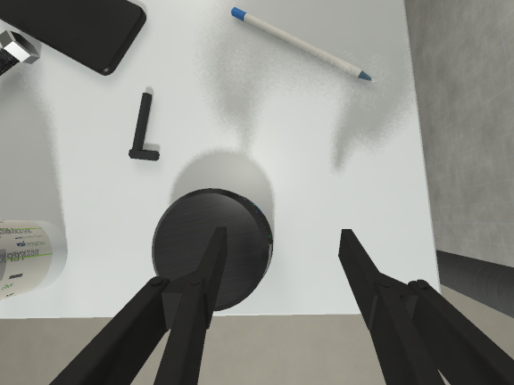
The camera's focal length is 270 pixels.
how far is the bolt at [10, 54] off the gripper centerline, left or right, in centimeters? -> 24 to the left
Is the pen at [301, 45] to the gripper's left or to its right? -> right
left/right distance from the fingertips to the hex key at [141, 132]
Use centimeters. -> 12 to the left
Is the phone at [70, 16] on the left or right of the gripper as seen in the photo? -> left
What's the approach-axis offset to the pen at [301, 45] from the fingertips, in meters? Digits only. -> 0.12
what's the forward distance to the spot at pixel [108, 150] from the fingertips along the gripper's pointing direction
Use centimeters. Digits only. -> 11
